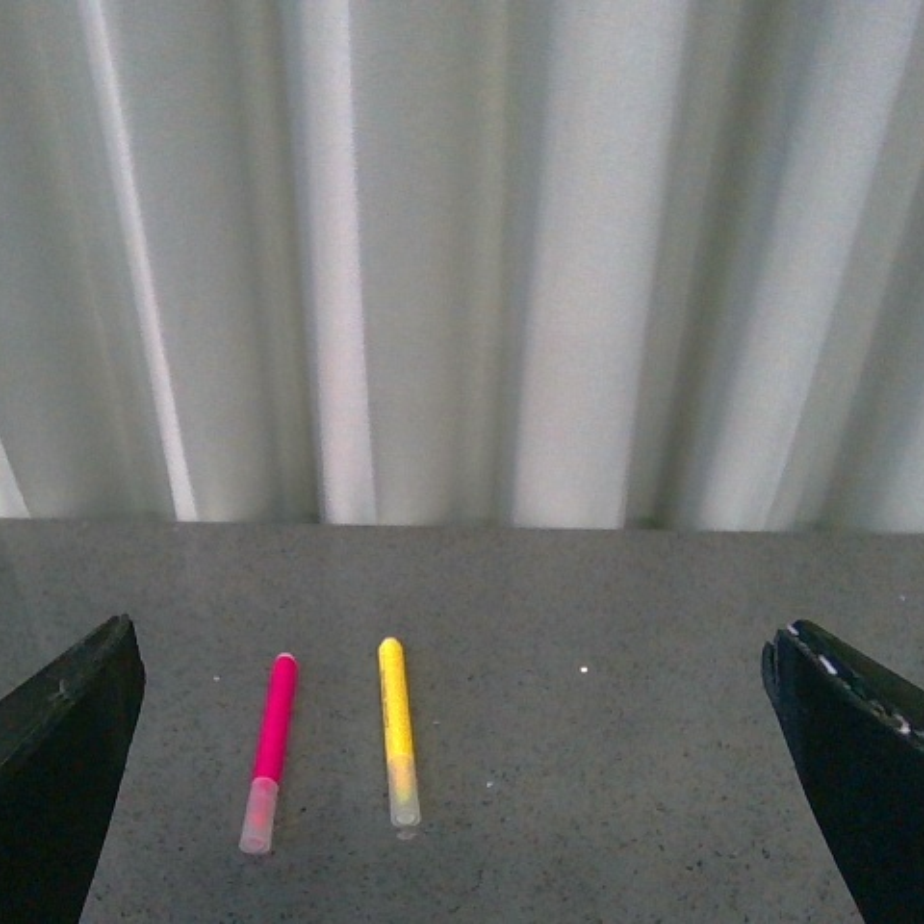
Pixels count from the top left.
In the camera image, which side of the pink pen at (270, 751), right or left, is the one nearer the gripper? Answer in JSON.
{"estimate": "right"}
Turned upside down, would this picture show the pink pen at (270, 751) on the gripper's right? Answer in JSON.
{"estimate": "yes"}
